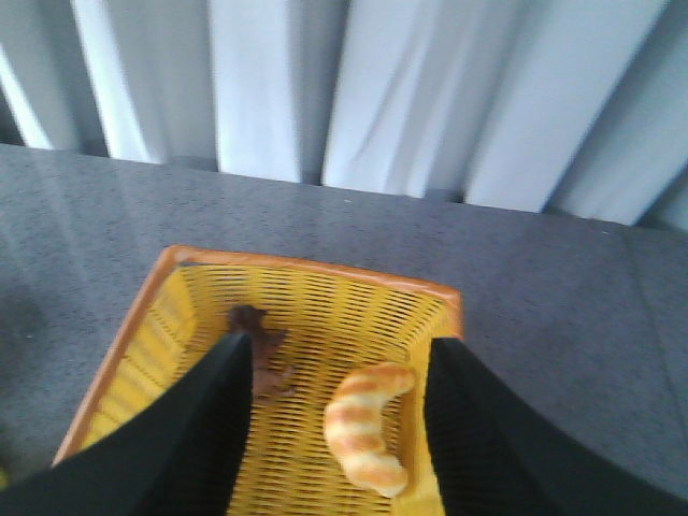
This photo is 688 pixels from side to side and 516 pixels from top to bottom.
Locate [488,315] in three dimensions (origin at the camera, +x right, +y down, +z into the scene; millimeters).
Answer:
(160, 76, 574)

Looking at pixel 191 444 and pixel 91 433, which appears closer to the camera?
pixel 191 444

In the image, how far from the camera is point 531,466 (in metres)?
0.067

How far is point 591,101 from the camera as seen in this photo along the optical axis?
1.722 feet

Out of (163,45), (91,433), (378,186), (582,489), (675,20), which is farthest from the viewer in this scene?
(378,186)

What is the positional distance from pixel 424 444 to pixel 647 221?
0.460 metres

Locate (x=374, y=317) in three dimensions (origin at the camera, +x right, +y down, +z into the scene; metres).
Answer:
(0.034, 0.071, 0.524)

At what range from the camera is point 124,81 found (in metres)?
0.569

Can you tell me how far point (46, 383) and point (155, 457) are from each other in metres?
0.492

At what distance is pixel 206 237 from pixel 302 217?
113 mm

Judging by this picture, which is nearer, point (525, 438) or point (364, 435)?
point (525, 438)

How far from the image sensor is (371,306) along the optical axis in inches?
20.45

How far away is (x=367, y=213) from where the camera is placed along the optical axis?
64.7cm

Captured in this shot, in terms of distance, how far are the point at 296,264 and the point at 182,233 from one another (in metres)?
0.174

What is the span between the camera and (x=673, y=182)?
0.672 metres

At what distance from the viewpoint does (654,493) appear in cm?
6.1

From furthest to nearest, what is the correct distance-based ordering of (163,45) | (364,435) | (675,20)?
(163,45) → (675,20) → (364,435)

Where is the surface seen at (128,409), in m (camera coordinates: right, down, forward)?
(-0.171, 0.132, 0.429)

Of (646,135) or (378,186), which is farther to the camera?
(378,186)

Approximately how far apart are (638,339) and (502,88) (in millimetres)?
305

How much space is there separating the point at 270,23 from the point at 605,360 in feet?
1.562

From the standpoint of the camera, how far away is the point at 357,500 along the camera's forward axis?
1.437ft

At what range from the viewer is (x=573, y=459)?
0.228ft
